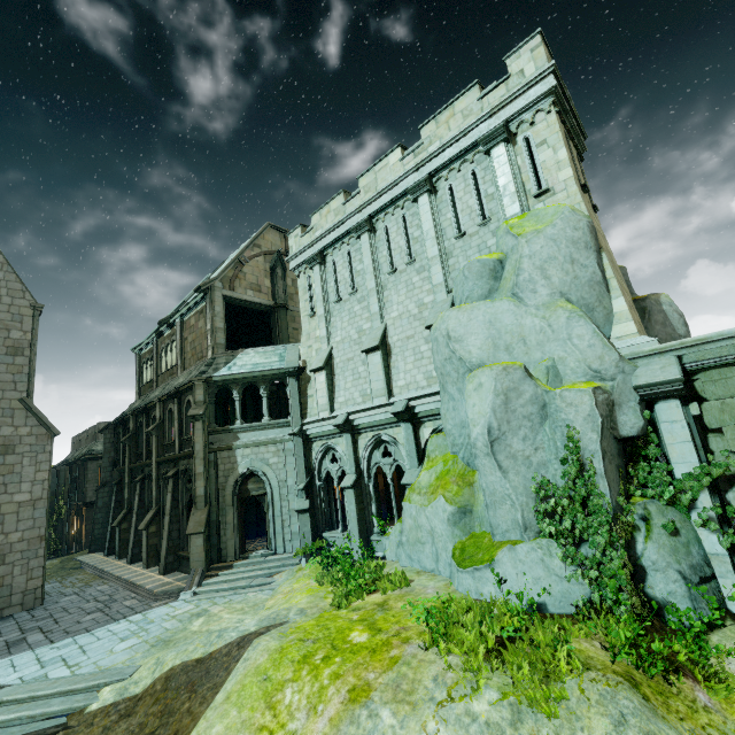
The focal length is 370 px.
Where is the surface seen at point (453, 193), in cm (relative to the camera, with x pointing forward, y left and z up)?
(1417, -330, 671)

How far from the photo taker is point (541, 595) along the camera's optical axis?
7125 millimetres

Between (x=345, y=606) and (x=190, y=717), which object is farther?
(x=345, y=606)

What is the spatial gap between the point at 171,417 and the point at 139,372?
1012 centimetres

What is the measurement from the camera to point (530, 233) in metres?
10.5

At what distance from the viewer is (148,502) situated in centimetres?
2178

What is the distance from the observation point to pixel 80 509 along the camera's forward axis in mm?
36469

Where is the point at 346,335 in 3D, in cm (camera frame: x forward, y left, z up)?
(1697, 98, 146)

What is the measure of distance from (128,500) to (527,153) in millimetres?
28168

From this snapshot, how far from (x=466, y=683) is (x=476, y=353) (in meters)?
7.20

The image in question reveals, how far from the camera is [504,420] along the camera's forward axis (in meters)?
8.66

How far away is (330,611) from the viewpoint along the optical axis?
973cm

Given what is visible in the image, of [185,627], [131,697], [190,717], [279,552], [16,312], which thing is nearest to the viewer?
[190,717]

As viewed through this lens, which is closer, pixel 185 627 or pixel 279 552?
pixel 185 627

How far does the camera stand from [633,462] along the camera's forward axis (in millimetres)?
8547

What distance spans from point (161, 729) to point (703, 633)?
10602mm

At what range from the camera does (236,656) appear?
836 centimetres

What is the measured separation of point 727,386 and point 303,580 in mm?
14149

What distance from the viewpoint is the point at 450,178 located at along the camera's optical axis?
1395cm

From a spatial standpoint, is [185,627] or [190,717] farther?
[185,627]

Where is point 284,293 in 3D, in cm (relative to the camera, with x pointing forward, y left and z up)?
(2430, 550, 490)

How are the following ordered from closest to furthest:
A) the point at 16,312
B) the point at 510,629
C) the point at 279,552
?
the point at 510,629, the point at 279,552, the point at 16,312

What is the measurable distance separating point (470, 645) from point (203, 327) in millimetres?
20082
